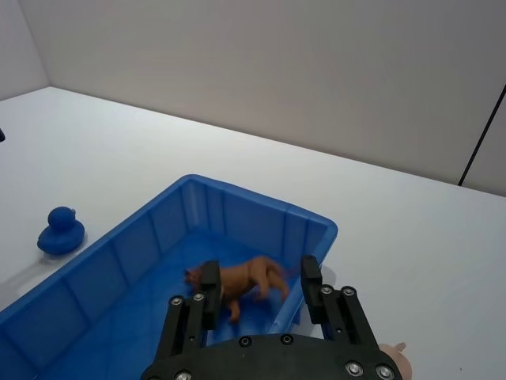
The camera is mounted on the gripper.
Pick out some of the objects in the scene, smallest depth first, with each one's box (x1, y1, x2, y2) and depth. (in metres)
brown toy animal: [185, 256, 289, 322]; 0.279 m
blue plastic bin: [0, 175, 338, 380]; 0.282 m
blue rubber duck: [37, 207, 85, 256]; 0.349 m

